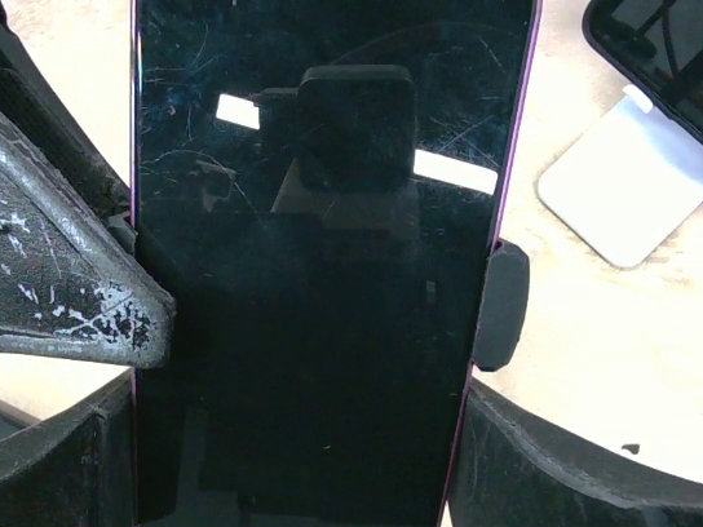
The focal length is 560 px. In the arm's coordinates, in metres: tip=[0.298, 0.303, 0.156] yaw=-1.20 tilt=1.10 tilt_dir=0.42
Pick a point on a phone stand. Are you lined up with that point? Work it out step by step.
Phone stand: at (637, 173)
Where the gripper would land if it went straight down: (293, 376)
Error right in the picture ≈ 0.165 m
Error up in the picture ≈ 0.118 m
Picture right, in the arm's axes = (cos(yaw), sin(yaw)) = (cos(-1.20), sin(-1.20)) = (0.362, -0.932)
Picture up, in the arm's axes = (-sin(yaw), cos(yaw)) = (0.932, 0.362)
Move = error right × picture right + error up × picture up = 0.165 × (0.362, -0.932) + 0.118 × (0.932, 0.362) = (0.170, -0.111) m
Target = tip + move = (0.298, 0.303) + (0.170, -0.111) = (0.468, 0.192) m
Length of the move = √(0.170² + (-0.111)²) = 0.203 m
Lined up (within 0.02 m)? 0.203 ≥ 0.02, so no
